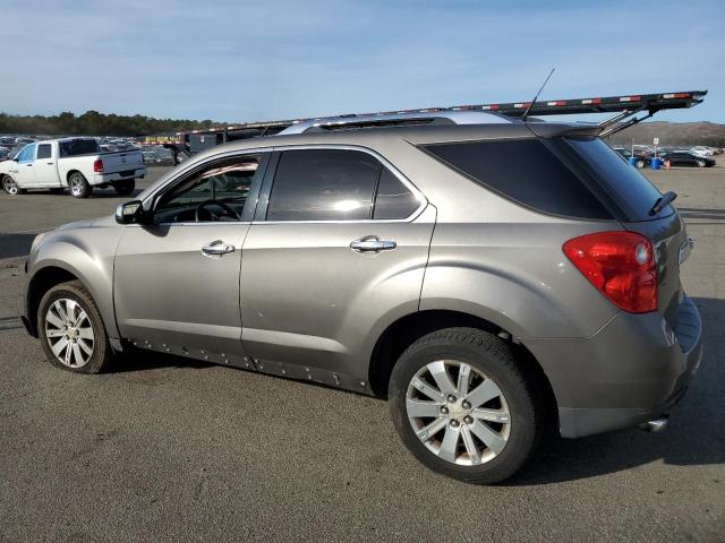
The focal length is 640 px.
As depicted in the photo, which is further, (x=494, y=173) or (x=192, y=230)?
(x=192, y=230)

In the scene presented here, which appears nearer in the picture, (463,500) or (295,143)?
(463,500)

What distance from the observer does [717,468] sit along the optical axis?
130 inches

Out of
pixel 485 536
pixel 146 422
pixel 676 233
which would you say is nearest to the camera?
pixel 485 536

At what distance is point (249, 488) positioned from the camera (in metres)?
3.23

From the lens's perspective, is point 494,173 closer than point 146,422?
Yes

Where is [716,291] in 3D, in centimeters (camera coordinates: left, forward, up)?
(-385, 698, -22)

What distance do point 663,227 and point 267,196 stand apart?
2.18m

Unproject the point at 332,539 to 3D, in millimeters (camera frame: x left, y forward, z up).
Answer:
(132, 2816, -1176)

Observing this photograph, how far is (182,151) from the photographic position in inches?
557

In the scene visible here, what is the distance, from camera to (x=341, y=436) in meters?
3.78

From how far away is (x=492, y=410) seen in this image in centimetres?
312

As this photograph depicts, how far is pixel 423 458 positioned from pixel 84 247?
2.84 m

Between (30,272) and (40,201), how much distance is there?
1604cm

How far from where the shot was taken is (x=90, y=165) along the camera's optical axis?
19094 mm

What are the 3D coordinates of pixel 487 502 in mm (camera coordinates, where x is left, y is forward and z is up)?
(-599, 3072, -1109)

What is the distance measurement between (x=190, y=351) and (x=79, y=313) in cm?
106

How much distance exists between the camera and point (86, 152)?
20.3 metres

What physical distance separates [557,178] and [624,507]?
1578 millimetres

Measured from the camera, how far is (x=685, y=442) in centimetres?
360

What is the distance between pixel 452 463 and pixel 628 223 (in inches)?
56.8

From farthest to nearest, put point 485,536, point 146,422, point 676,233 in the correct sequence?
point 146,422, point 676,233, point 485,536

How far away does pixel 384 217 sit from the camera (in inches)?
134
